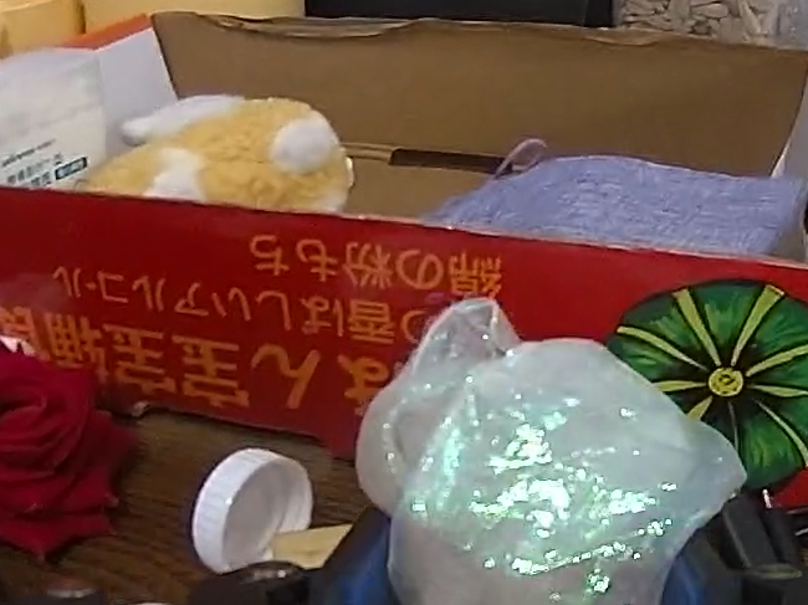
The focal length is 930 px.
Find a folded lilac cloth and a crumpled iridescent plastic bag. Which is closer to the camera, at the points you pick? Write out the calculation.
Folded lilac cloth: at (635, 196), depth ≈ 29.7 cm
Crumpled iridescent plastic bag: at (536, 506), depth ≈ 12.1 cm
Depths: 12.1 < 29.7
Closer to the camera: crumpled iridescent plastic bag
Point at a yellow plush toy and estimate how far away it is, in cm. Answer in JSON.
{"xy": [235, 160], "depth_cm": 28.8}
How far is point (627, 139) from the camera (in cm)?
40.6
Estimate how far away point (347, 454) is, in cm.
22.9
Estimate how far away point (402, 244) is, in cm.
19.5
